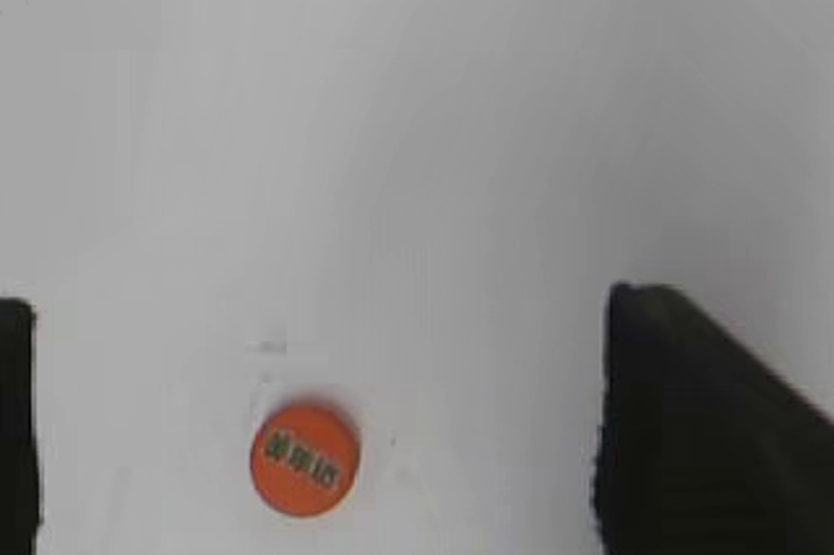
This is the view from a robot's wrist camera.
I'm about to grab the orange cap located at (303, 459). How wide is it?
3 centimeters
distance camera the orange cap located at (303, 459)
34 centimeters
